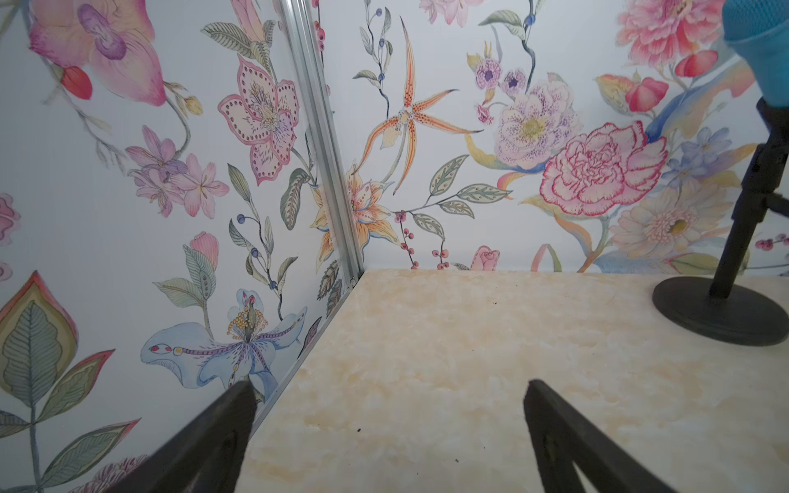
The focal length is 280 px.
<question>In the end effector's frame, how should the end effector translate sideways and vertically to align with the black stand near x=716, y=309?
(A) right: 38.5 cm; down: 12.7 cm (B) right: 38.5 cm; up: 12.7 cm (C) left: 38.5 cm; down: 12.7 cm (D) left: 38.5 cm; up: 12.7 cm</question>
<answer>(A) right: 38.5 cm; down: 12.7 cm</answer>
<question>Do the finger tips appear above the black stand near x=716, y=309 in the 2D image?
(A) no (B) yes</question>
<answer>(A) no</answer>
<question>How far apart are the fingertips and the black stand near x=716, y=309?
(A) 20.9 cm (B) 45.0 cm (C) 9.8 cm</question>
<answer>(B) 45.0 cm</answer>
